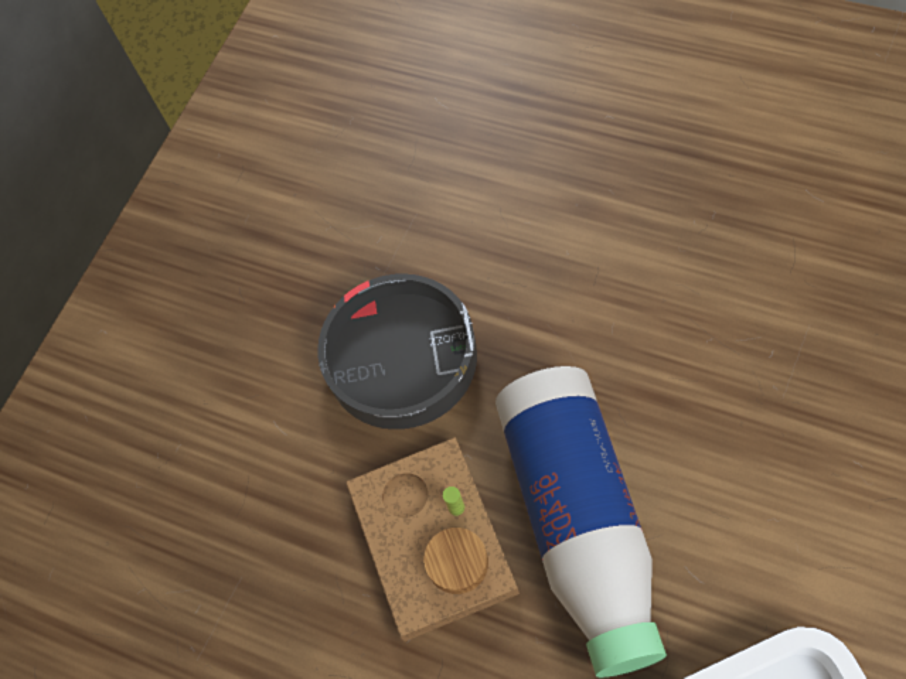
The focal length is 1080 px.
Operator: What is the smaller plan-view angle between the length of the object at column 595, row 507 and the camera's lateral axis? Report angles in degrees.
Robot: 76°
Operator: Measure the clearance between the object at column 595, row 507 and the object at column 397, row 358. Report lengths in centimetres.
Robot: 2 centimeters
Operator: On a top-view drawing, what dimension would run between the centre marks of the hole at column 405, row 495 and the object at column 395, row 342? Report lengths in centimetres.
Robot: 8 centimeters
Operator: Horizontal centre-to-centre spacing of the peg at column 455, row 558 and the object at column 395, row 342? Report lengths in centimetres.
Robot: 11 centimeters
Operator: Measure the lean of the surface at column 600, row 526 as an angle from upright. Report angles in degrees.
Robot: 79°
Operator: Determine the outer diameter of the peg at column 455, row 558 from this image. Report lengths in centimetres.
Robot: 3 centimeters
